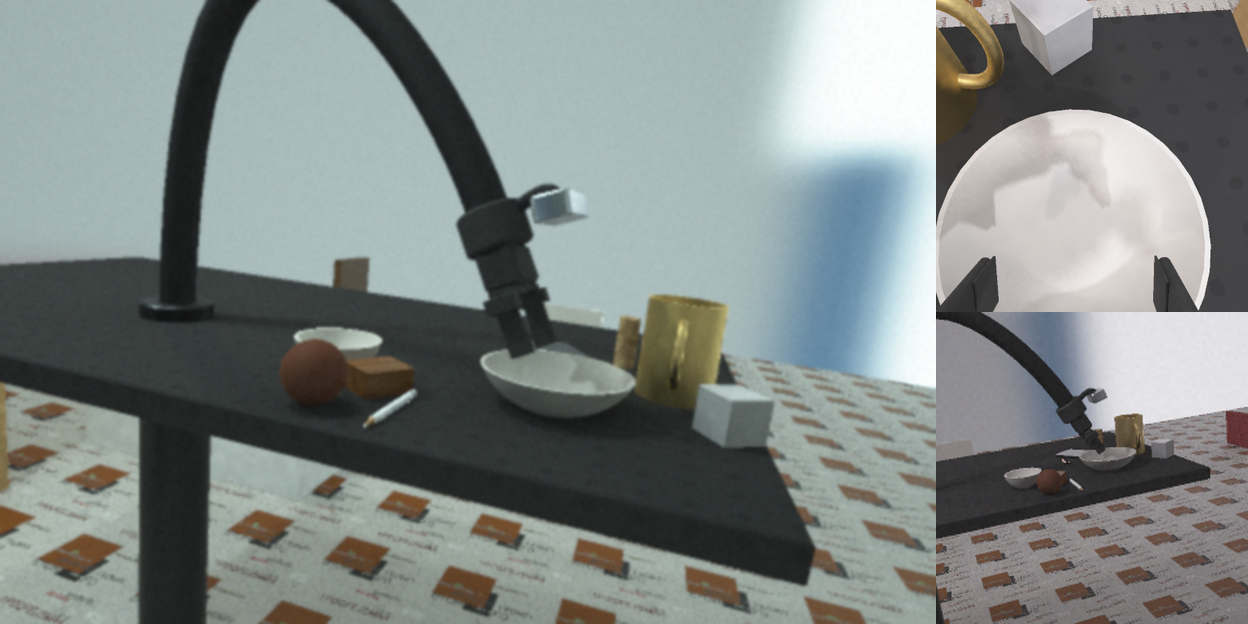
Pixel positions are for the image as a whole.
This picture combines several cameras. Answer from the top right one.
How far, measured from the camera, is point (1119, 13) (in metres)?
1.289

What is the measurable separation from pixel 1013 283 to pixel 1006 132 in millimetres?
91

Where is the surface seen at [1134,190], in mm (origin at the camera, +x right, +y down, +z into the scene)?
(29, 23, 168)

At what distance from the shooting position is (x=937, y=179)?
0.177m

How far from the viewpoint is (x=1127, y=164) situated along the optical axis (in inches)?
6.59

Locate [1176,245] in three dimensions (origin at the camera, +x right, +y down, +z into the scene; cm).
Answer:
(5.0, 5.3, 14.5)

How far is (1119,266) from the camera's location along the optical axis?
0.510 feet

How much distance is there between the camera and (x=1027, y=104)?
0.200 m

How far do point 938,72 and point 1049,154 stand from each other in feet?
0.271

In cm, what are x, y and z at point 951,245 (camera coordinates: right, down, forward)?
(-7.6, 4.9, 13.3)

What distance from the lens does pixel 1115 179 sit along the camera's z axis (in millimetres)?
173

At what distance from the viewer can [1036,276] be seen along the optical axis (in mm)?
152

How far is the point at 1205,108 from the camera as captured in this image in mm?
203

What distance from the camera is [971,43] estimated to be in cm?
22.1
